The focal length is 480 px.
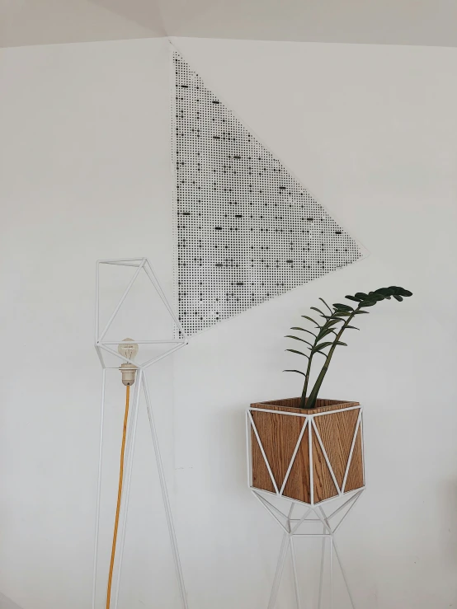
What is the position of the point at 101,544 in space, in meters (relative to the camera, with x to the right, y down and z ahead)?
(-0.42, 0.78, 1.57)

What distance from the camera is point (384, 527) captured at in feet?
5.66

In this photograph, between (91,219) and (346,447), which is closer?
(346,447)

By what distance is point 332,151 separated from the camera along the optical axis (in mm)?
1861

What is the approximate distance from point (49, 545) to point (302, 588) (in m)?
0.87

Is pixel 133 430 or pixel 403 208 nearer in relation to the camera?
pixel 133 430

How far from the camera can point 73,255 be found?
169 centimetres

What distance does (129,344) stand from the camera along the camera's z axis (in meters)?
1.36

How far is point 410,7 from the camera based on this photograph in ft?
5.62

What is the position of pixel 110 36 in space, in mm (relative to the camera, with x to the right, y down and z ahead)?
(-433, -988, 1774)

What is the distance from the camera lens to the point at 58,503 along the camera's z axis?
5.21ft

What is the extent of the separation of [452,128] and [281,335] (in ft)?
3.58

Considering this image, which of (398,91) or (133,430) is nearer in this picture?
(133,430)

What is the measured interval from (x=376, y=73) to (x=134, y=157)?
1.02 metres

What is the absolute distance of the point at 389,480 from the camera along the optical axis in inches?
68.5

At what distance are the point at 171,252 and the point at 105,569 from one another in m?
1.08

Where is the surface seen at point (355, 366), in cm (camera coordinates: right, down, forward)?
(47, 23, 177)

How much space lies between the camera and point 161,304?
169 cm

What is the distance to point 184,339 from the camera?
1355 mm

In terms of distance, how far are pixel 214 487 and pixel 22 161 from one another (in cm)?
133

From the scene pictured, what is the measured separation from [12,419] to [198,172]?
3.53 feet
